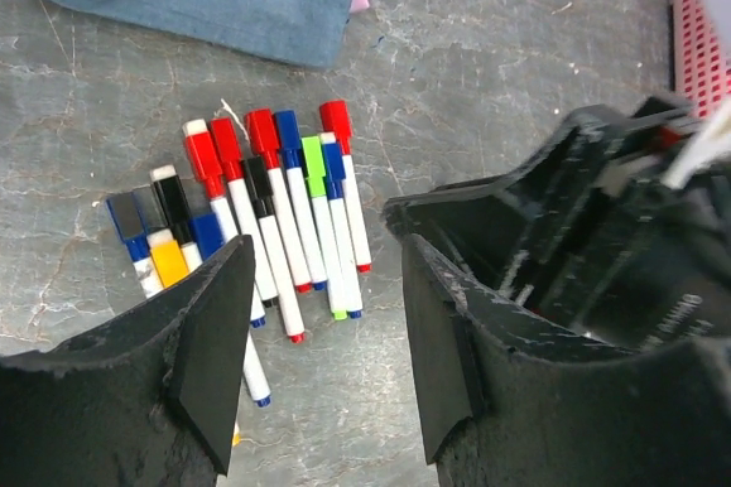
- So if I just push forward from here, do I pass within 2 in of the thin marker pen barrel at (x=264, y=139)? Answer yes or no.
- no
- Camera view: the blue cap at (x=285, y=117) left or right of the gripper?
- left
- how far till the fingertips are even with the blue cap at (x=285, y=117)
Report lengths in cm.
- approximately 12.7 cm
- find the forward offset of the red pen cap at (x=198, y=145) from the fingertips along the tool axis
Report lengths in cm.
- approximately 9.7 cm
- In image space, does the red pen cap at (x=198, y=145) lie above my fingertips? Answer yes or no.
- yes
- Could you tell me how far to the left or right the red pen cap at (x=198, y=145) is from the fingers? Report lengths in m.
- left 0.067 m
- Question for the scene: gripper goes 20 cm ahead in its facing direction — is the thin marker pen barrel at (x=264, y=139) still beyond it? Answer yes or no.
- no
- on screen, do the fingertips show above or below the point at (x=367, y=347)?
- above
